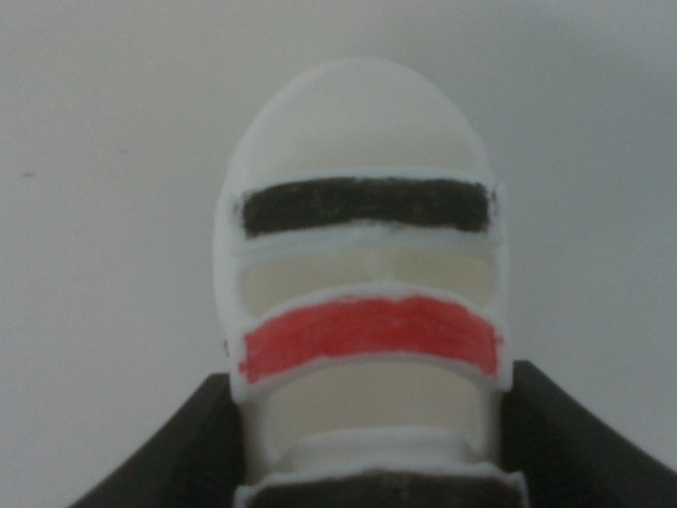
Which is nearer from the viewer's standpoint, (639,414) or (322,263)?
(322,263)

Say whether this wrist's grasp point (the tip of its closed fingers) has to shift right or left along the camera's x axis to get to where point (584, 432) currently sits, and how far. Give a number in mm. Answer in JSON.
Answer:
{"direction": "right", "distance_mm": 27}

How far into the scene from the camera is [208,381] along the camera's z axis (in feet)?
0.376

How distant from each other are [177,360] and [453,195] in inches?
3.61

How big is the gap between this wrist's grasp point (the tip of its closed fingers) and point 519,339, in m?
0.071

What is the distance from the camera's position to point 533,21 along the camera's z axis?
168 millimetres

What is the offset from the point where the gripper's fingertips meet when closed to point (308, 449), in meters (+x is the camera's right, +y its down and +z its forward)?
(-0.012, -0.002, -0.023)

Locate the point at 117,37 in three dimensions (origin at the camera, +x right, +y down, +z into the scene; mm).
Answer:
(-53, -52, 157)

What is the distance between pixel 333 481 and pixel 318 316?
25 millimetres

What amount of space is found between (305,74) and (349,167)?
0.063 metres

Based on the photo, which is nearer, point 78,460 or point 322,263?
point 322,263

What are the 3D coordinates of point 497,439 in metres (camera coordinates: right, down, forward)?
(0.027, 0.031, 0.107)

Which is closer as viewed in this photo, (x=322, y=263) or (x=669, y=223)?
(x=322, y=263)

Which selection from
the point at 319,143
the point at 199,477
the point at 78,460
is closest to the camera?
the point at 199,477

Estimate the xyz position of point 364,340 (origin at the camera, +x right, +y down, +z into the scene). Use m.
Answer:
(0.004, 0.013, 0.097)

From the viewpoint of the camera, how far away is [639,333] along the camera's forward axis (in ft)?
0.582

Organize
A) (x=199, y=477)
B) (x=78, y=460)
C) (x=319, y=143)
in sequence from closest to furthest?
1. (x=199, y=477)
2. (x=319, y=143)
3. (x=78, y=460)

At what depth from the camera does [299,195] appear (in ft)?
0.351

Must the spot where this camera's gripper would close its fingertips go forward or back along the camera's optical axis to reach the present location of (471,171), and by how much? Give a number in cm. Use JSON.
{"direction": "forward", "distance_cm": 4.9}

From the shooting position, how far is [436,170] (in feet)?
0.354

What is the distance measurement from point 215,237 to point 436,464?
3.39 inches

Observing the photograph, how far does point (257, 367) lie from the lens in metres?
0.099

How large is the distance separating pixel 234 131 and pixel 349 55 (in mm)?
35

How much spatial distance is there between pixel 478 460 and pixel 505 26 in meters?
0.116

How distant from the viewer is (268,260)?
10.7 centimetres

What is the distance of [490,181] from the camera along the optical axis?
0.168 m

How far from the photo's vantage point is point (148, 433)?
6.51 inches
